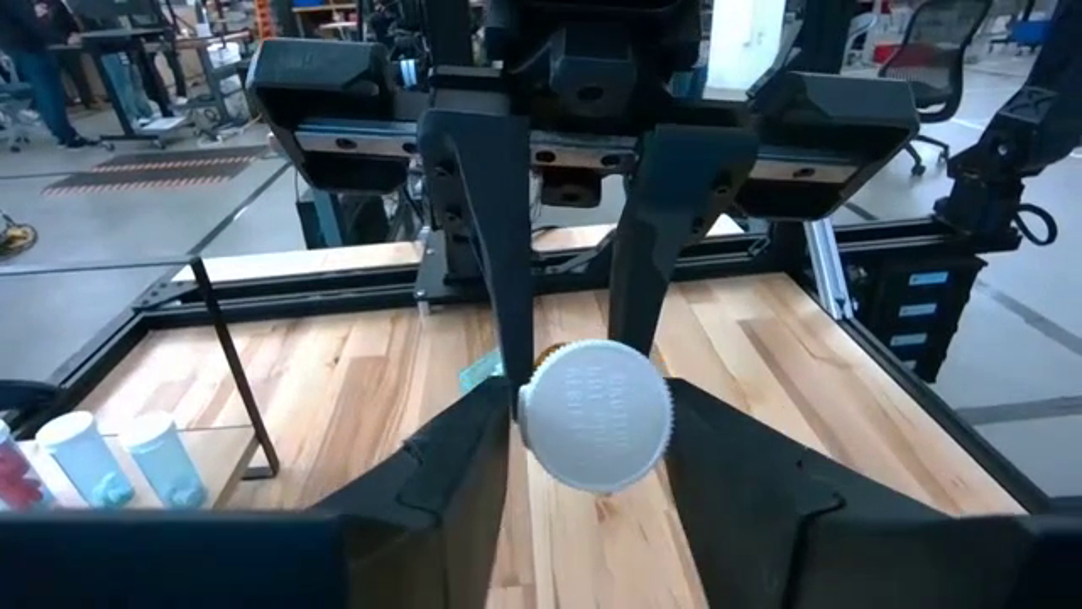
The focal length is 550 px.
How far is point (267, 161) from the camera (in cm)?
414.4
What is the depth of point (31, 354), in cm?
208.5
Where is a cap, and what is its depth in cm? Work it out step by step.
Location: (595, 400)
Opposite edges: (545, 361), (651, 468)
Size in pixels = sqrt((651 - 545)**2 + (468 - 361)**2) = 151 px
Real size ~ 2.7 cm
Depth = focal length * real size / size in pixels = 550 * 2.7 / 151 = 9.8 cm
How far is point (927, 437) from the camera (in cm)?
40.3
